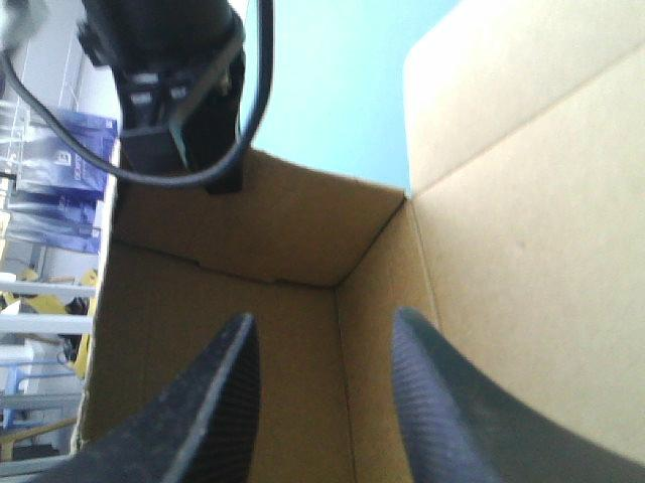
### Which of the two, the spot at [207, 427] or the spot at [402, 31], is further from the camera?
spot at [402, 31]

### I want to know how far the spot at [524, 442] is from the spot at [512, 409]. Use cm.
1.0

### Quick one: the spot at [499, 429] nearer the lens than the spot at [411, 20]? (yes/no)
Yes.

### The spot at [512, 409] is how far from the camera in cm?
7.5

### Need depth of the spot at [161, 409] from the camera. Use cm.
7.9

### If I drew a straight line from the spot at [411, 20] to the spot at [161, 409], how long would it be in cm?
40.6

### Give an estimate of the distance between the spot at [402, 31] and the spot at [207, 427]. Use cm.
41.1

